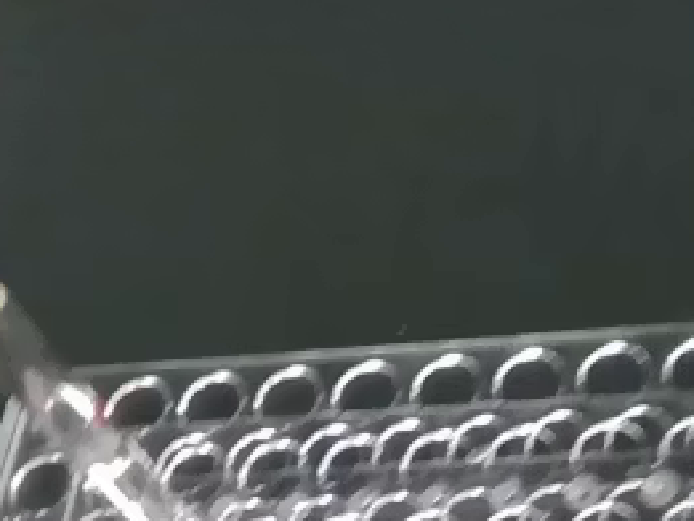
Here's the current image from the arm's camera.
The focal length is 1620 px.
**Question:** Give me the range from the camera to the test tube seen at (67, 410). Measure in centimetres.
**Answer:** 45 cm

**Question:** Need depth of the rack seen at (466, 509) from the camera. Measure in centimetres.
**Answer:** 45 cm

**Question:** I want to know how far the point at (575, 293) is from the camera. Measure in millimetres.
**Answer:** 536 mm

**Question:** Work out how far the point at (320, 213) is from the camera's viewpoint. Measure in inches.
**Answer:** 24 in

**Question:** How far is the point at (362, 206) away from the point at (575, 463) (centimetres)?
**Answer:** 18 cm

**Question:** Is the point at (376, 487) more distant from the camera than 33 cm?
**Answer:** yes

